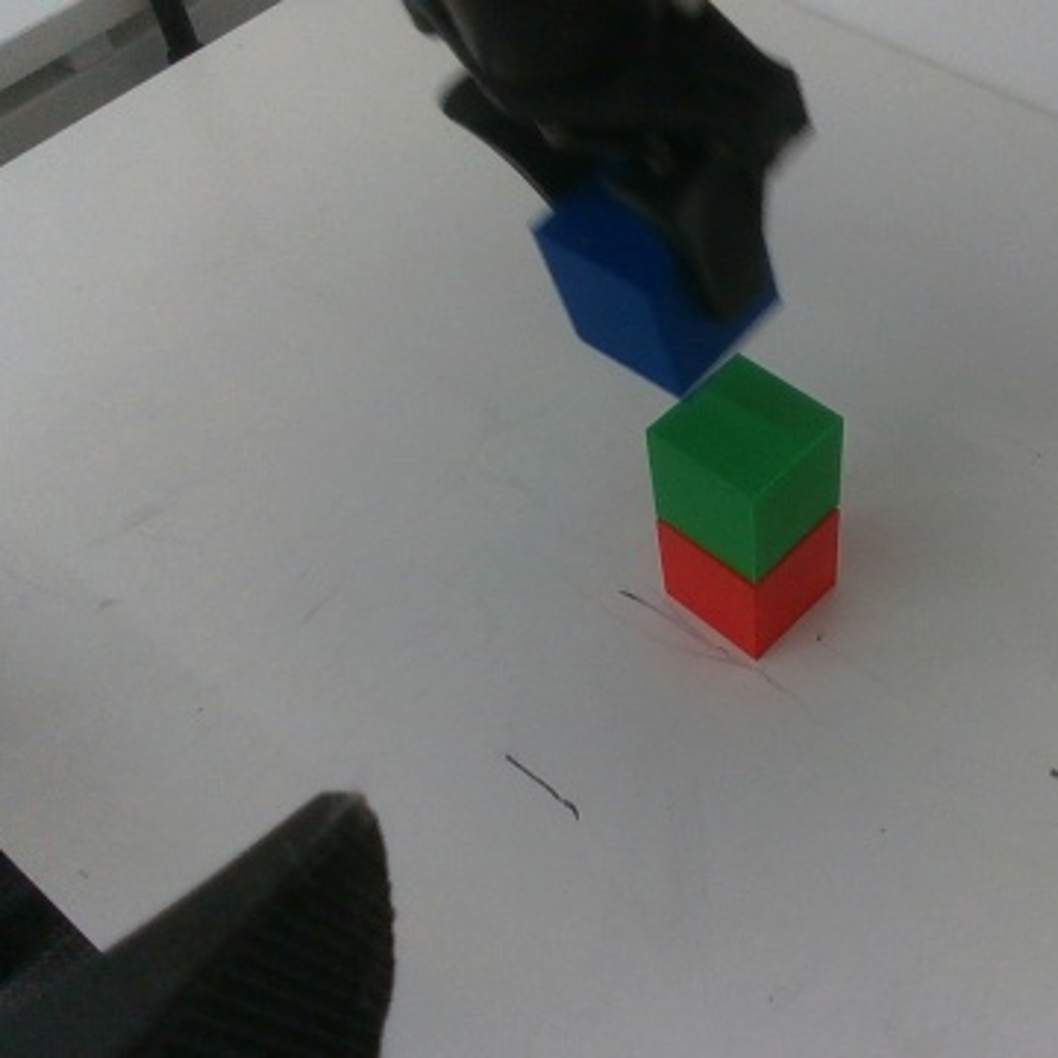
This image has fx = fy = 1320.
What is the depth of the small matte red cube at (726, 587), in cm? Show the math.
Actual size: about 6.6 cm
Edge pixels: (668, 591), (832, 582)
Apparent size = sqrt((832 - 668)^2 + (591 - 582)^2) = 164 px
Depth = focal length * actual size / apparent size = 1320 * 6.6 / 164 = 53.1 cm
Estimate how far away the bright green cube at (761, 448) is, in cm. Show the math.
Actual size: about 6.9 cm
Edge pixels: (679, 528), (813, 400)
Apparent size = sqrt((813 - 679)^2 + (528 - 400)^2) = 185 px
Depth = focal length * actual size / apparent size = 1320 * 6.9 / 185 = 49.2 cm
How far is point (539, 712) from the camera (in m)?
0.516
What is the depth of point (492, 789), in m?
0.496
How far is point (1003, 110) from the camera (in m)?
0.737
